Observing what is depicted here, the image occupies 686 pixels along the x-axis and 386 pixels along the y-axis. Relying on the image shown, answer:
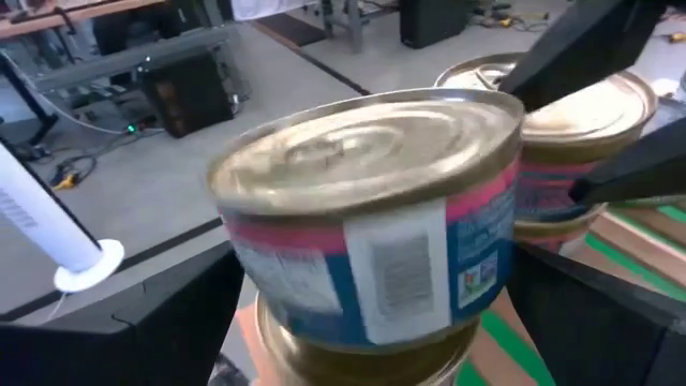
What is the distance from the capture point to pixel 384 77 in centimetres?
279.7

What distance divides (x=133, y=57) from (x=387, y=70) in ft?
6.097

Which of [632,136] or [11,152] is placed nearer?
[632,136]

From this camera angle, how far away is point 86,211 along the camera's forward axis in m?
2.007

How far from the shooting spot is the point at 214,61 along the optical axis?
2.341 meters

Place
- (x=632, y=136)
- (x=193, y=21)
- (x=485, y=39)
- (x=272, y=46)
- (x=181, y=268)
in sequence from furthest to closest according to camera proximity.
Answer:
1. (x=272, y=46)
2. (x=485, y=39)
3. (x=193, y=21)
4. (x=632, y=136)
5. (x=181, y=268)

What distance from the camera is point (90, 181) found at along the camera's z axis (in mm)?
2234

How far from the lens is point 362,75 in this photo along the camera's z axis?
9.411 feet

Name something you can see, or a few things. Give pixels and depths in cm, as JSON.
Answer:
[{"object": "gold-lidded tin", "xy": [369, 214], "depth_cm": 6.8}]

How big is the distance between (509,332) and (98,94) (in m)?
3.084

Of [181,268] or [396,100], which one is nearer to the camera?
[181,268]

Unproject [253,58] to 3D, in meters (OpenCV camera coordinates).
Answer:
(-0.932, -1.393, 3.497)

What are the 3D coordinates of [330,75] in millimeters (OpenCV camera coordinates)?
(-127, -1026, 2949)

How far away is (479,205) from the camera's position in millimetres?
75

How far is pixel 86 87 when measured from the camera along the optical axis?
2.525m

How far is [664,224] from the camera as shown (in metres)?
0.390

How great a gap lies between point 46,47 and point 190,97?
991 mm
